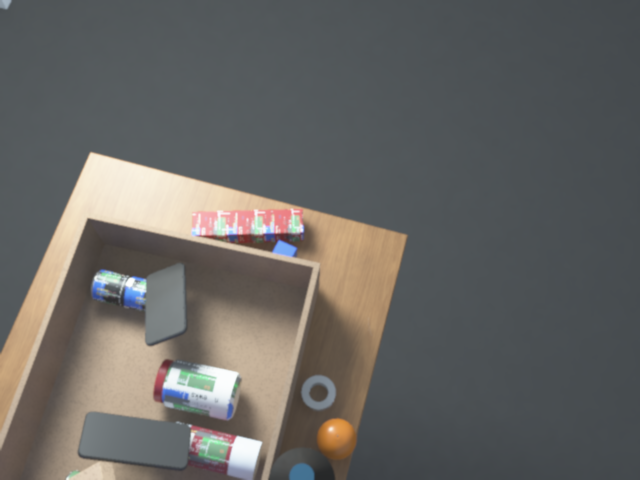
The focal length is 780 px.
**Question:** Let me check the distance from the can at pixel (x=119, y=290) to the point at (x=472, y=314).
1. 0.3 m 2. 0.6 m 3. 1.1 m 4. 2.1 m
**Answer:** 3

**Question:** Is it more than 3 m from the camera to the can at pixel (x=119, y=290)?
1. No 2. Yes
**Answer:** 1

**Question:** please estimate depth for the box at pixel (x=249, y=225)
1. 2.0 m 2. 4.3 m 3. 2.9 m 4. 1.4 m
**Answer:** 4

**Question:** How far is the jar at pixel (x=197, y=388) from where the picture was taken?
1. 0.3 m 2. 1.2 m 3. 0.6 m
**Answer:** 2

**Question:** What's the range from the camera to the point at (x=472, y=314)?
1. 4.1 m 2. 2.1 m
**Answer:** 2

